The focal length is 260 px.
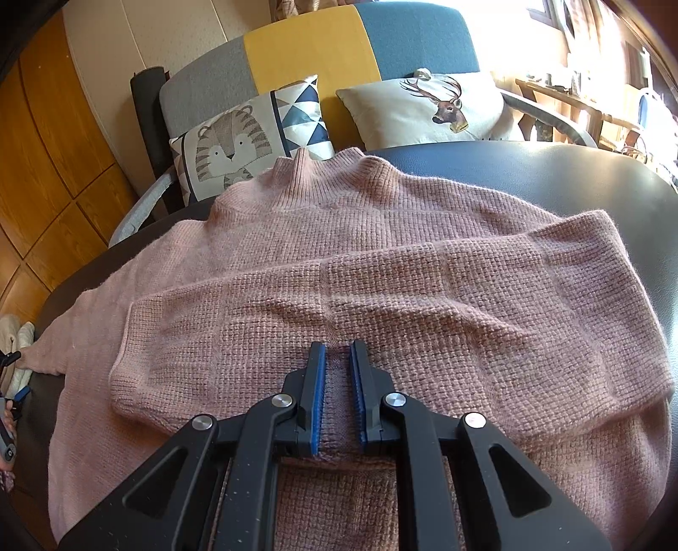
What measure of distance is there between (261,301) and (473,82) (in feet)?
2.661

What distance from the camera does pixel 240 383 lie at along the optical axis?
111mm

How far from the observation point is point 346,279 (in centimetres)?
13.9

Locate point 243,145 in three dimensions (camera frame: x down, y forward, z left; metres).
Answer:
(-0.367, 0.599, 0.245)

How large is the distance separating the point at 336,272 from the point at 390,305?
38 millimetres

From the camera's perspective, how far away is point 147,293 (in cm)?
19.4

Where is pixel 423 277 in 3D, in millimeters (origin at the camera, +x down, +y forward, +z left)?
(-2, 129, -46)

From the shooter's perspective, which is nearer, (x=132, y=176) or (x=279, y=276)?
(x=279, y=276)

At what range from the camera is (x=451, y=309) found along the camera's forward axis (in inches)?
4.38

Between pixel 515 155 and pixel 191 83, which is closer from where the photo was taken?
pixel 515 155

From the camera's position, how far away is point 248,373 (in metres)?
0.114

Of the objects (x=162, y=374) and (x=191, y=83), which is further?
(x=191, y=83)

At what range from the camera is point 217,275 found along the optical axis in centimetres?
17.8

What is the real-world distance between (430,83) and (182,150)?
733 mm

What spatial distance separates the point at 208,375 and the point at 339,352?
0.070 meters

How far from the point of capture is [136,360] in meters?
0.138

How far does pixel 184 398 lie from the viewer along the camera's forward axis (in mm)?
110

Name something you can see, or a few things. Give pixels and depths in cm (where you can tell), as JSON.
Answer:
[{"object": "sofa", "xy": [305, 55]}, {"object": "deer cushion", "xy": [432, 106], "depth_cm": 50.4}, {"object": "tiger cushion", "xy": [237, 144], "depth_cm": 59.9}, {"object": "pink knit sweater", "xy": [339, 237], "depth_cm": 17.3}, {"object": "dark table", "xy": [551, 170]}]
